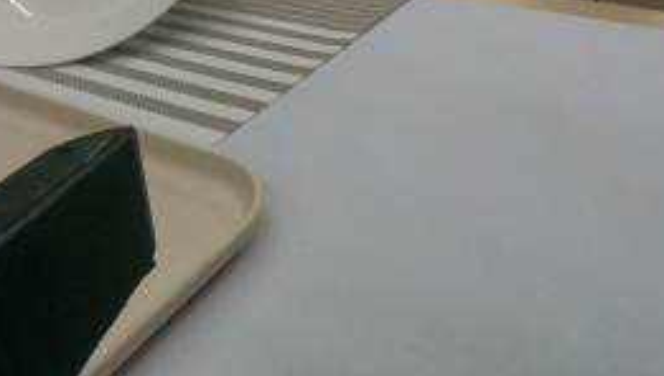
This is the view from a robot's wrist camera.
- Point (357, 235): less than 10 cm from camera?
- no
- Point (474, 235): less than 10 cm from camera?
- no
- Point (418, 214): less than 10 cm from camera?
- no
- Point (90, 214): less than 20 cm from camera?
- yes
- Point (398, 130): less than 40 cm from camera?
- yes
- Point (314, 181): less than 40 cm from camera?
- yes
